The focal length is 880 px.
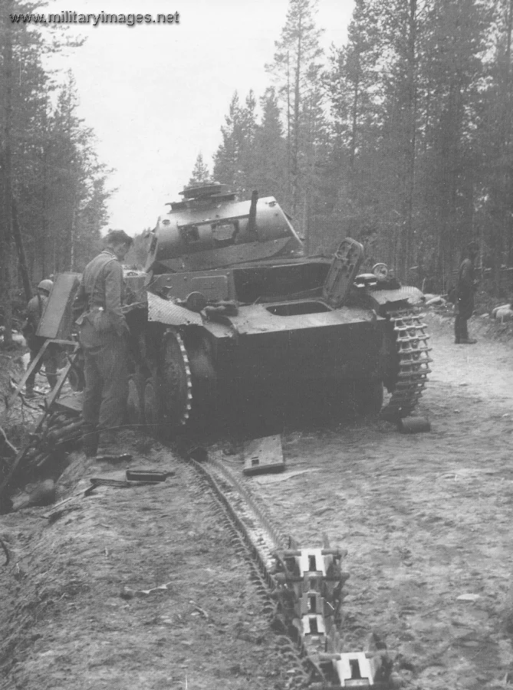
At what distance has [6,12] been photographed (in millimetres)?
18922

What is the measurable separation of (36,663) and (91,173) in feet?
121

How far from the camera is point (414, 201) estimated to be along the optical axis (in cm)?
2720

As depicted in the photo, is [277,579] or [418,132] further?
[418,132]

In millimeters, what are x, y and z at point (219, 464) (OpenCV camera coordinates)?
(-308, 1004, 7320)

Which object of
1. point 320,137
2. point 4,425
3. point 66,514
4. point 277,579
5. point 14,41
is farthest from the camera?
point 320,137

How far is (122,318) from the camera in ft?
26.7

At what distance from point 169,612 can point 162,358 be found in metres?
4.73

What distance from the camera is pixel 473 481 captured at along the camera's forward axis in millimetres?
5895

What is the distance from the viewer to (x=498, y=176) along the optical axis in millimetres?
22094

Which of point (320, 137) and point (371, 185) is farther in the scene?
point (320, 137)

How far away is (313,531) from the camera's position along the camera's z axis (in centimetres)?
511

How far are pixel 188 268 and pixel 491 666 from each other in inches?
291

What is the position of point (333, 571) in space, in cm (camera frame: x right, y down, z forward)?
(31, 92, 354)

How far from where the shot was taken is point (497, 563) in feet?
14.1

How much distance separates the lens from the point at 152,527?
18.5ft

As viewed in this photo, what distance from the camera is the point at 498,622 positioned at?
3.65m

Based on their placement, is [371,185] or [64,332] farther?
[371,185]

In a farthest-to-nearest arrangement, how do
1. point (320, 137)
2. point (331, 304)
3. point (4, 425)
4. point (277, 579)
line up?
point (320, 137) → point (4, 425) → point (331, 304) → point (277, 579)

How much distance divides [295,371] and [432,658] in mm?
4811

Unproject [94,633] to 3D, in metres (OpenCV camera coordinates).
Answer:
(-0.71, 1.27, 3.84)

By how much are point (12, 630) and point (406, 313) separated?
16.6 ft

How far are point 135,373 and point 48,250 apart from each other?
33.3m
